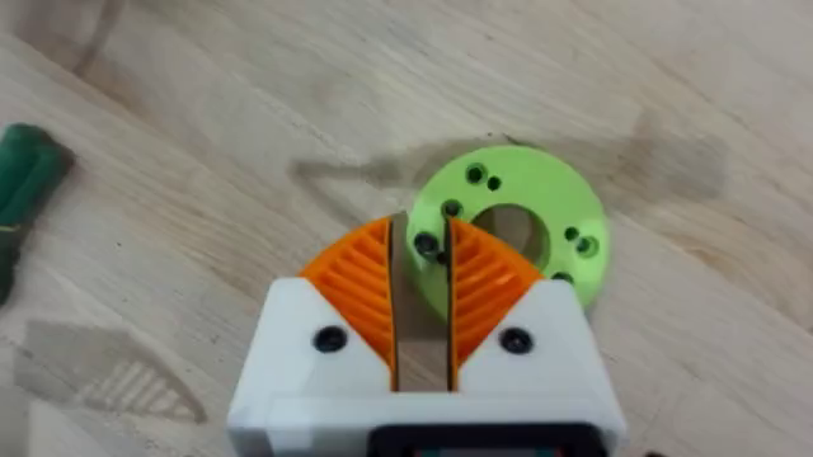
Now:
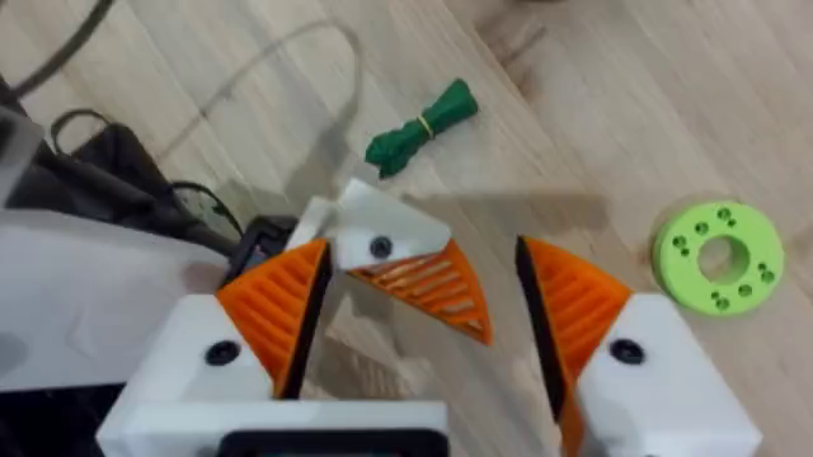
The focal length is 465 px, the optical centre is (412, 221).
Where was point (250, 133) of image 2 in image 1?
out of view
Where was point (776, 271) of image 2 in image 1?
[597, 232]
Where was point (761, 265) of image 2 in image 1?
[570, 233]
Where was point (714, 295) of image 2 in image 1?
hidden
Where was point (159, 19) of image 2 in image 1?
out of view
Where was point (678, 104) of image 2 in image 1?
[358, 28]
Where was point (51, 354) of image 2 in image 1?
out of view
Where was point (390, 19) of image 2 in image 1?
out of view
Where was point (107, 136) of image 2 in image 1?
out of view
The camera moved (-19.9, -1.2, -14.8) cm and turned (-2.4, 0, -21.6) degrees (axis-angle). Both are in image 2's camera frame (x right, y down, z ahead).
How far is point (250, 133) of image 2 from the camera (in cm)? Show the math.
Same point in image 1: out of view, so can't triangulate
Estimated depth ≈ 39.5 cm
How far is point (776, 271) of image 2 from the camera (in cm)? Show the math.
Same point in image 1: (597, 232)
Lens distortion: small
With the camera's turn undone = (597, 232) rotated by (2.4, 0, 21.6) degrees = (583, 280)
Parallax in x = 583 - 776 = -193 px
Pixels from centre = 583 - 412 = 171 px
Depth = (focal length * move right - pixels from centre * move ahead) / parallax = (465 * (-19.9) - 171 * (-14.8)) / (-193) = (-9253.5 - (-2530.8)) / (-193) = -6722.7 / (-193) = 34.8 cm
